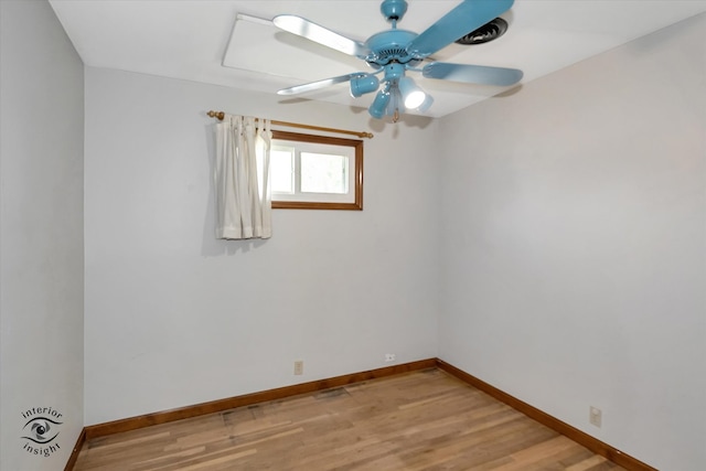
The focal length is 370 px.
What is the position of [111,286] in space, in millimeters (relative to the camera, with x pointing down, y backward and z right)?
(336, -2436, -1595)

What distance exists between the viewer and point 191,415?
105 inches

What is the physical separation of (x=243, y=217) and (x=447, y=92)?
6.06ft

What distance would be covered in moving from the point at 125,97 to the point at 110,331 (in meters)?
1.56

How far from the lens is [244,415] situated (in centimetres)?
271

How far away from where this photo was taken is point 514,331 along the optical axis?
2.87m

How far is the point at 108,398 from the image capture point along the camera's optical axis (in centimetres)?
245

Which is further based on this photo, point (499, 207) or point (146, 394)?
point (499, 207)

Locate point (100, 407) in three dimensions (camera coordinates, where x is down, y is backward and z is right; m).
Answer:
(1.14, -2.43, -1.67)

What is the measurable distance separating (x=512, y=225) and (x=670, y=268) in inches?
41.8

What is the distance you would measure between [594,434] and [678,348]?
0.78 m

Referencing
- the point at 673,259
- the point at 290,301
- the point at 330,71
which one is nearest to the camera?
the point at 673,259

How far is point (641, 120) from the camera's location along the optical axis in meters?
2.07

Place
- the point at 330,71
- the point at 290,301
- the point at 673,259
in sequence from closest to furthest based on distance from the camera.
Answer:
the point at 673,259 < the point at 330,71 < the point at 290,301

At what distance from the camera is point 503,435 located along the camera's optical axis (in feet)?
8.19

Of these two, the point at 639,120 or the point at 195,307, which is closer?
the point at 639,120

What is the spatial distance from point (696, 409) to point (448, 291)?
6.27 feet

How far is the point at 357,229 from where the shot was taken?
326cm

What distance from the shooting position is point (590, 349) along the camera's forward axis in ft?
7.67

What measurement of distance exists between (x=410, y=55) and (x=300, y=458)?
2267 mm

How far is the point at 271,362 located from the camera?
9.64 feet

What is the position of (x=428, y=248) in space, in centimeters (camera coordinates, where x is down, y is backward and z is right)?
(13, -362, 74)

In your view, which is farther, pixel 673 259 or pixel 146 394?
pixel 146 394
